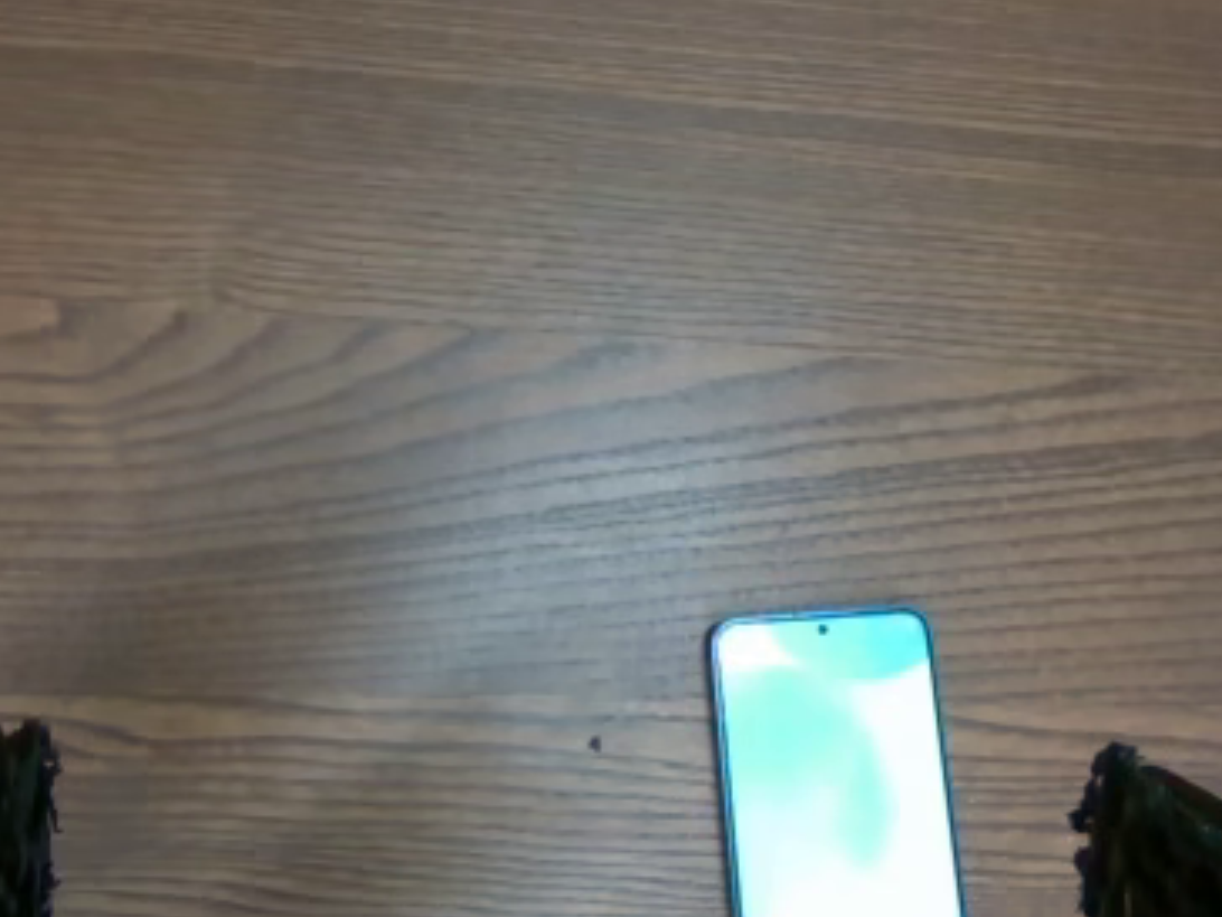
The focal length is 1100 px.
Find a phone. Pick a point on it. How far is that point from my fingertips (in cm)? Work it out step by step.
Where the fingertips would meet: pixel (570, 812), depth: about 9.5 cm
Phone: pixel (834, 780), depth: about 34.7 cm
Ahead = object depth - fingertip depth = 34.7 - 9.5 = 25.2 cm
Right of the fingertips: about 8.2 cm
Down from the fingertips: about 7.9 cm
Straight-line distance = sqrt(ahead^2 + right^2 + down^2) = sqrt(25.2^2 + 8.2^2 + 7.9^2) = 27.7 cm
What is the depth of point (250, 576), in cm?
33.9
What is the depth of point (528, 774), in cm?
34.0
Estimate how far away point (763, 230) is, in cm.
39.1
